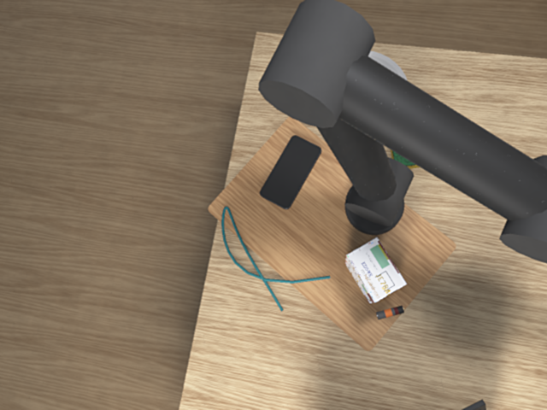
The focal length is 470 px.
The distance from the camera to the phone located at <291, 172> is 96 cm.
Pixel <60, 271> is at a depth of 183 cm.
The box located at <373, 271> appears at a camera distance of 75 cm.
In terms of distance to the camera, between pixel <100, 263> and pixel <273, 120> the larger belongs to pixel <100, 263>.
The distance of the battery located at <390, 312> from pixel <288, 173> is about 33 cm.
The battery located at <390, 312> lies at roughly 87 cm from the camera.
